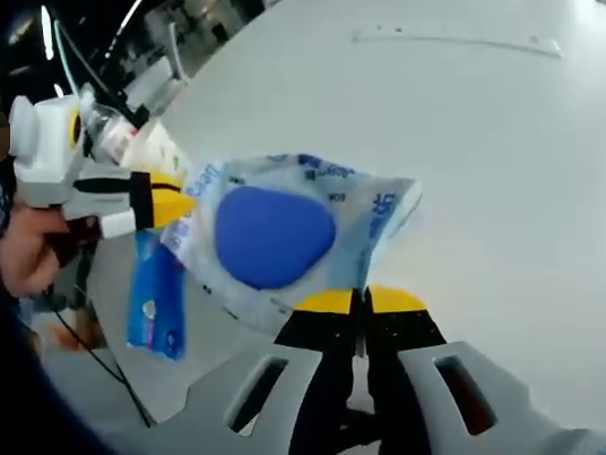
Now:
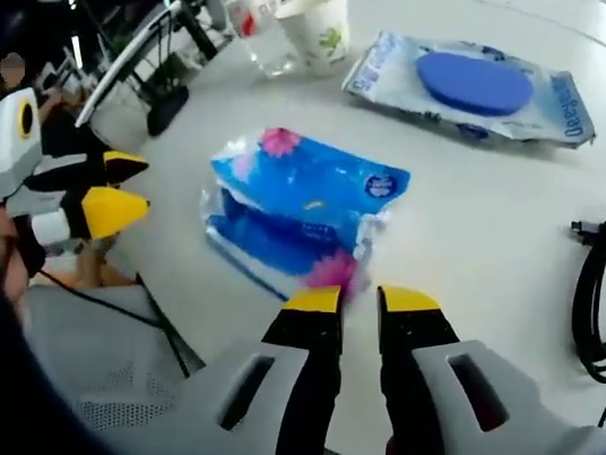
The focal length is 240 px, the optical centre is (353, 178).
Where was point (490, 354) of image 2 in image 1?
on the gripper
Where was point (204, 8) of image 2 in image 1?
[164, 58]
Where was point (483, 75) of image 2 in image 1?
[265, 206]
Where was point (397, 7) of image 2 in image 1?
[258, 82]
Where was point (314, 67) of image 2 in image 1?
hidden
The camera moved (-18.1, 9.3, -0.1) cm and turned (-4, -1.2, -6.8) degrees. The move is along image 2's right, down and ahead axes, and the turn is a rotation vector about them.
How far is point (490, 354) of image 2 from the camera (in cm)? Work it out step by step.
Same point in image 1: it moves with the camera, so can't triangulate
Depth ~ 4.6 cm
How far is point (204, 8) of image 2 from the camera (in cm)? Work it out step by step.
Same point in image 1: (164, 58)
Lens distortion: too large to triangulate
Depth ~ 113.2 cm
